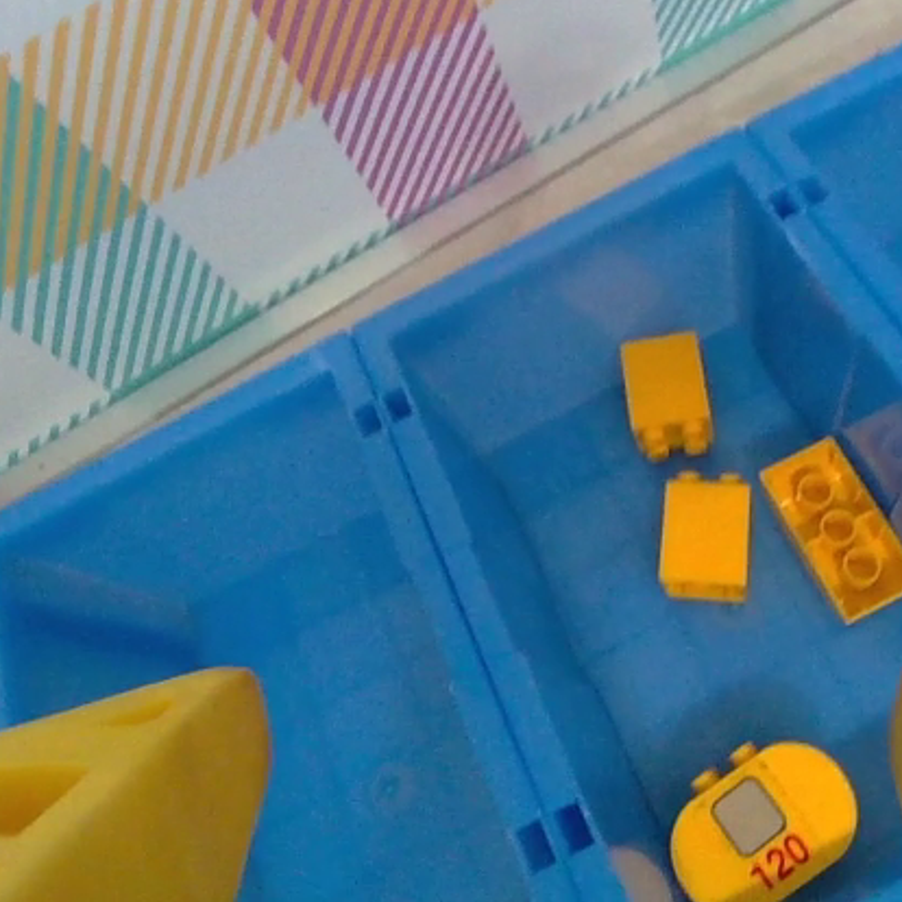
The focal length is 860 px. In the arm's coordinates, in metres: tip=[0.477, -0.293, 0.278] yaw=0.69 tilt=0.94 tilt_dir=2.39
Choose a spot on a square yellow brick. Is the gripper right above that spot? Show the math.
Square yellow brick: pixel (704, 550)
Spot straight below the gripper: (691, 791)
Offset right in the image ≈ 0.011 m
Offset up in the image ≈ 0.081 m
Image right, in the arm's axes = (cos(yaw), sin(yaw)) = (cos(0.69), sin(0.69)) = (0.771, 0.637)
Image up, in the arm's axes = (-sin(yaw), cos(yaw)) = (-0.637, 0.771)
Move = offset right × image right + offset up × image up = 0.011 × (0.771, 0.637) + 0.081 × (-0.637, 0.771) = (-0.043, 0.069) m
New position = tip + move = (0.477, -0.293) + (-0.043, 0.069) = (0.434, -0.224) m
Distance to move = √((-0.043)² + 0.069²) = 0.081 m
Lined up (within 0.02 m)? 0.081 ≥ 0.02, so no
